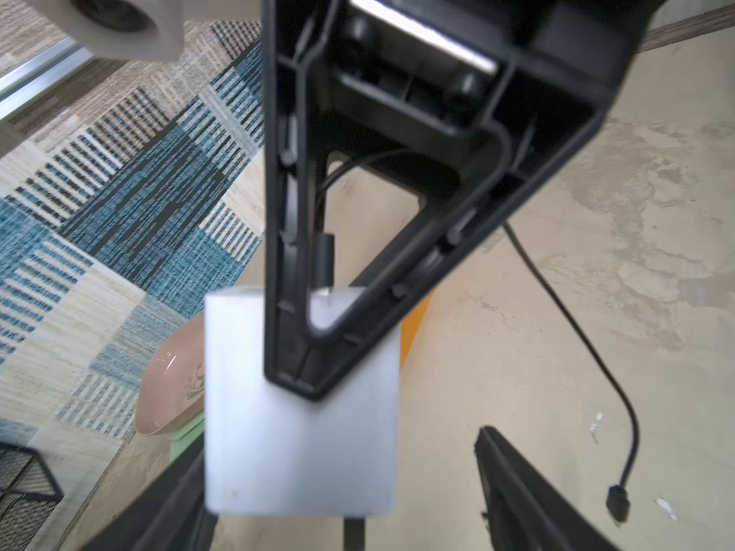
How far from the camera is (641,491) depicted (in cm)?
20.3

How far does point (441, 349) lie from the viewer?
317 millimetres

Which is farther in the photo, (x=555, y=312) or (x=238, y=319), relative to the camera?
(x=555, y=312)

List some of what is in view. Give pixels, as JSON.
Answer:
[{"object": "thin black cable", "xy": [614, 382]}, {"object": "white charger block", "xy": [302, 429]}]

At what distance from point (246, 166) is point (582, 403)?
0.645m

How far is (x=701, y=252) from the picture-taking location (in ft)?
0.859

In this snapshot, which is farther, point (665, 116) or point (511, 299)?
point (665, 116)

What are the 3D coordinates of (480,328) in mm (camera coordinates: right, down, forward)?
(110, 48, 311)

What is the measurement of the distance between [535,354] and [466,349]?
0.058 metres

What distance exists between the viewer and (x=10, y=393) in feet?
1.298

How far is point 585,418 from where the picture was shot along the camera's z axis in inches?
9.29

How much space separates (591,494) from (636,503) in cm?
2.2

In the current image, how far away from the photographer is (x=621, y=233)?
0.985 ft

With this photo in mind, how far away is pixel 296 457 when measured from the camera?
6.6 centimetres

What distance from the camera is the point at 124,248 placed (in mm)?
480

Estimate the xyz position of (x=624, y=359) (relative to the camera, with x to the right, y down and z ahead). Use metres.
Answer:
(0.195, 0.060, 0.246)

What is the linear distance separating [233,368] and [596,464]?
0.260 metres

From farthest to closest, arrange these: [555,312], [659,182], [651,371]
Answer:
[659,182] → [555,312] → [651,371]
